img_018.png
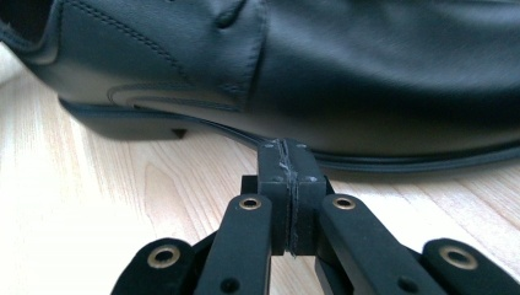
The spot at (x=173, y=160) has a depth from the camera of 171mm.
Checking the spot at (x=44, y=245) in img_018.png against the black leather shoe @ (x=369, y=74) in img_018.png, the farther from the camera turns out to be the spot at (x=44, y=245) in img_018.png.
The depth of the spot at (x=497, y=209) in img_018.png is 112mm.
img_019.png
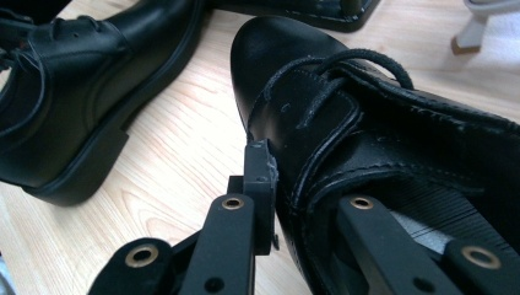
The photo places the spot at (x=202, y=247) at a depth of 56mm.
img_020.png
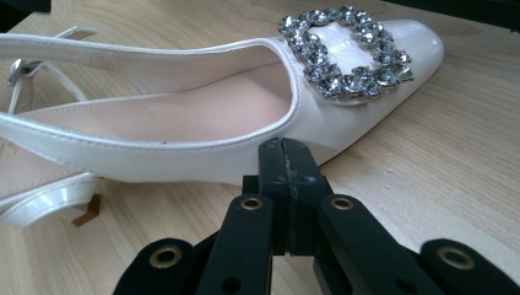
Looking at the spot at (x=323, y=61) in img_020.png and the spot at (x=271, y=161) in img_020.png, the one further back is the spot at (x=323, y=61) in img_020.png.
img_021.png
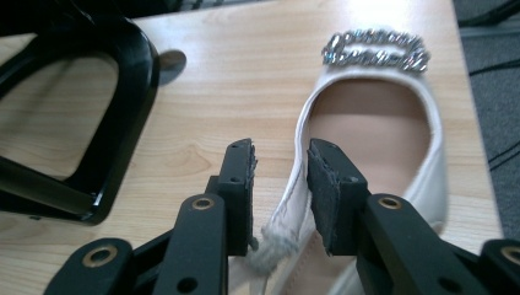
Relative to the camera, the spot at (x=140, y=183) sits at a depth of 205mm.
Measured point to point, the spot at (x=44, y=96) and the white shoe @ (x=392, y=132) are 356mm apart.
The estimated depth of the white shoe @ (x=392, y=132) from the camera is 170mm.
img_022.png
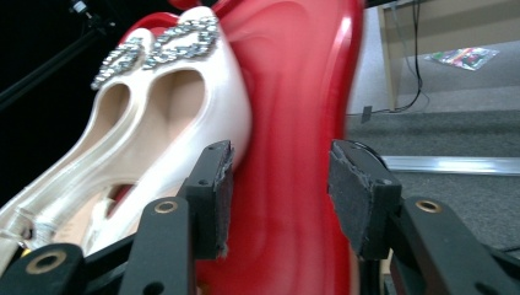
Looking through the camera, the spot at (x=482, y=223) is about 1005mm away.
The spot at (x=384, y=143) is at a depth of 1428mm.
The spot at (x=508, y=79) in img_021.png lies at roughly 795mm from the camera.
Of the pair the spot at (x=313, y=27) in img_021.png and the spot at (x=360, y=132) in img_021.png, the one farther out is the spot at (x=313, y=27) in img_021.png.
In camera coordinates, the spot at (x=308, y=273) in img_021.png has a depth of 146mm.
